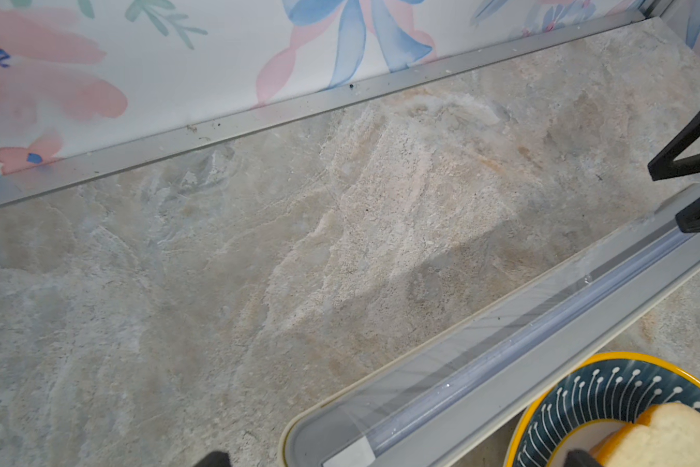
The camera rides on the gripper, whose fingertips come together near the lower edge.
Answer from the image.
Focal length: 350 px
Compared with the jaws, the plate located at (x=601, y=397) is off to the right.
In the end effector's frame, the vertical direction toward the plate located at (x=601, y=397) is down.
